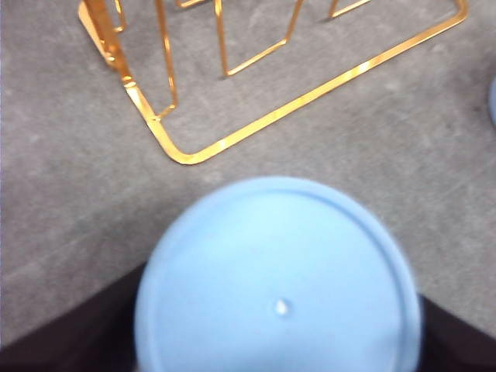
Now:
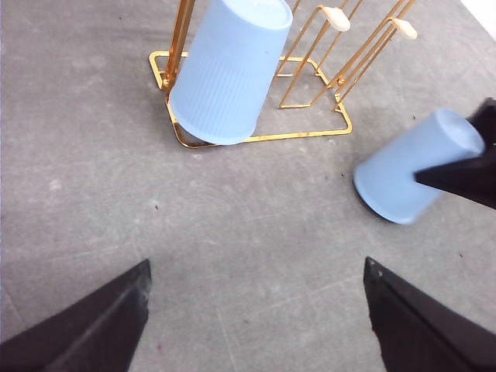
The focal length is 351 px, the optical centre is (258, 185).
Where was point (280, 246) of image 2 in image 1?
hidden
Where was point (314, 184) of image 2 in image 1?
[432, 150]
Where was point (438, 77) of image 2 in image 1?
out of view
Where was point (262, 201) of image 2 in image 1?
hidden
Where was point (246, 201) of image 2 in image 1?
hidden
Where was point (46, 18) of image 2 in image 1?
out of view
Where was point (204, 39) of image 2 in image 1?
out of view
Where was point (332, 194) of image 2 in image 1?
[470, 155]
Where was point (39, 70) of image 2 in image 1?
out of view
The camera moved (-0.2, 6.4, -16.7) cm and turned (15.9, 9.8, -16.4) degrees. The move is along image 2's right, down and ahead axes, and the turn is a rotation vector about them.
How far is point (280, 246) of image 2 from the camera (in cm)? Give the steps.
Same point in image 1: hidden, so can't triangulate
Depth by eye ~ 33.0 cm
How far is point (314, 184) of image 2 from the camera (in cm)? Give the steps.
Same point in image 1: (432, 150)
Lens distortion: small
Without the rotation = (432, 150) rotated by (-15.9, -9.8, 16.4) degrees = (356, 287)
Disparity in y = 287 - 184 = 103 px
Pixels from centre = 287 - 185 = 102 px
Depth = (focal length * move down - pixels from centre * move ahead) / disparity = (351 * 6.4 - 102 * (-16.7)) / 103 = (2246.4 - (-1703.4)) / 103 = 3949.8 / 103 = 38.3 cm
